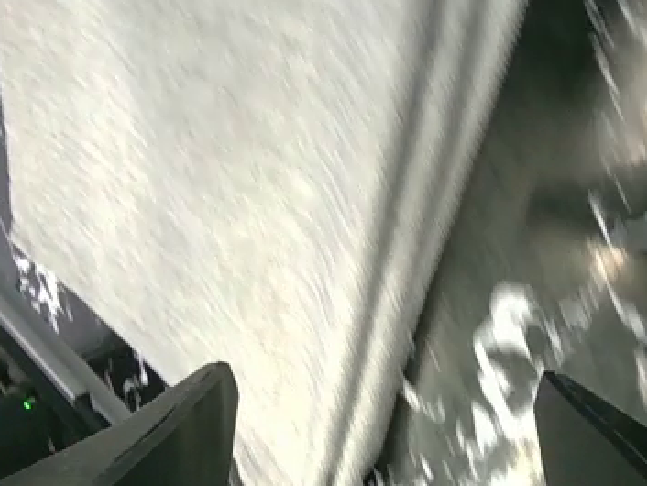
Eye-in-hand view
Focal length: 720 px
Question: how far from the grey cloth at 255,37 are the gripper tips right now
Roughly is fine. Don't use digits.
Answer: four inches

